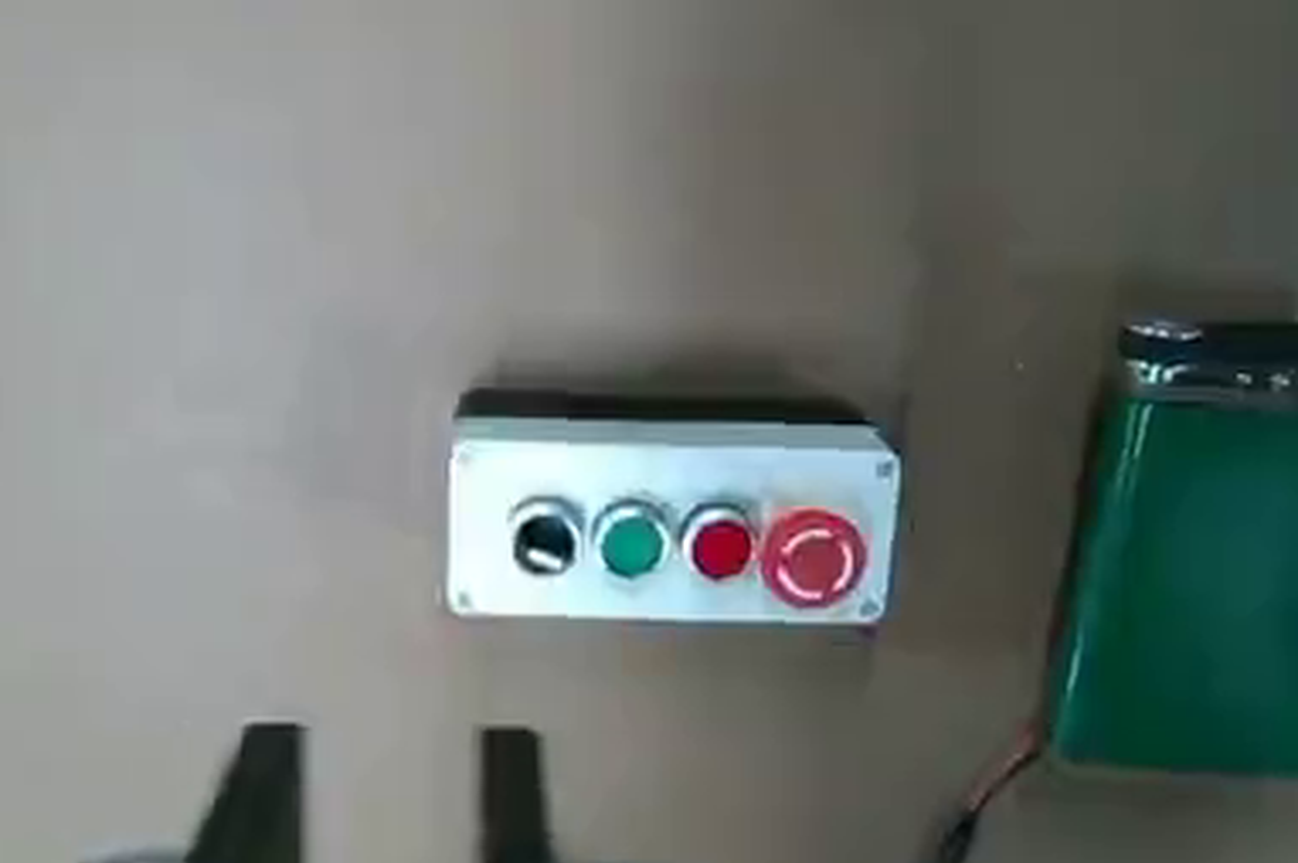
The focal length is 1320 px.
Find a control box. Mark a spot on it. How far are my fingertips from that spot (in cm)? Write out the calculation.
Where the fingertips would meet: pixel (394, 796), depth ≈ 15.6 cm
Control box: pixel (674, 521), depth ≈ 50.0 cm
Ahead = object depth - fingertip depth = 50.0 - 15.6 = 34.4 cm
Right of the fingertips ≈ 8.8 cm
Down from the fingertips ≈ 0.7 cm
Straight-line distance = √(ahead² + right² + down²) = √(34.4² + 8.8² + 0.7²) = 35.5 cm
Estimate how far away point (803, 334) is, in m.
0.550
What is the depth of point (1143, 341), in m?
0.488
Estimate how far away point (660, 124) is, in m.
0.530
